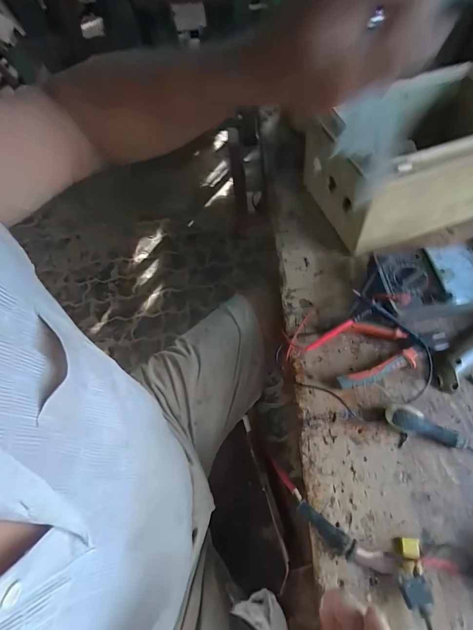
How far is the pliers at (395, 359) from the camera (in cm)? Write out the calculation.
Opposite edges: (348, 330), (448, 343)
Actual size across the view ≈ 13.2 cm
Size in pixels = √((448 − 348)² + (343 − 330)²) = 101 px
Focal length ≈ 310 px
Distance = focal length × actual size / size in pixels = 310 × 13.2 / 101 = 40.5 cm
